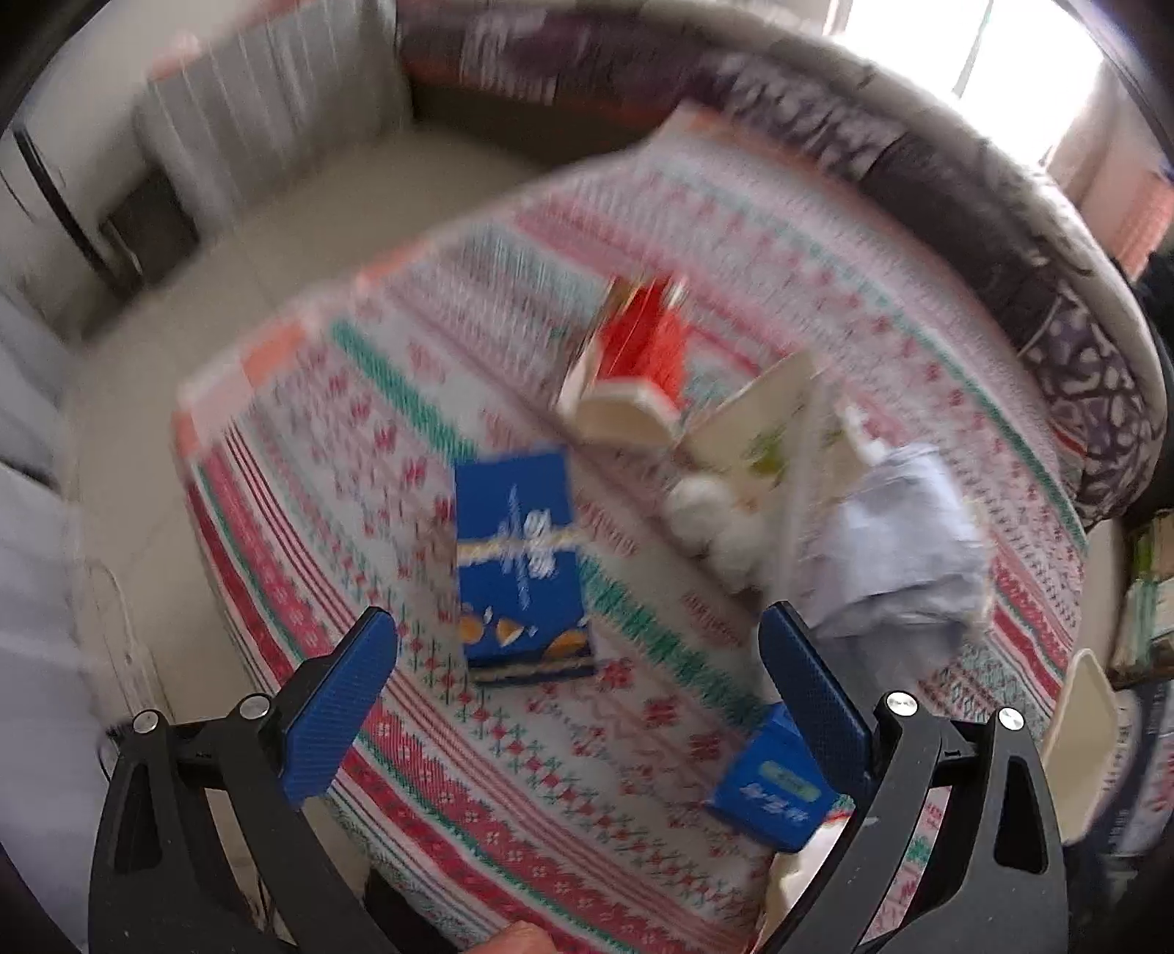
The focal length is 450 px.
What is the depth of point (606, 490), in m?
0.227
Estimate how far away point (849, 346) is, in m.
0.271
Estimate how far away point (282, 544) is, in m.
0.208
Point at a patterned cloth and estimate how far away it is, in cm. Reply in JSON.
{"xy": [552, 806], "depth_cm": 16.7}
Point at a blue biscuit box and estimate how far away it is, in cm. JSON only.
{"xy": [523, 621], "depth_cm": 18.3}
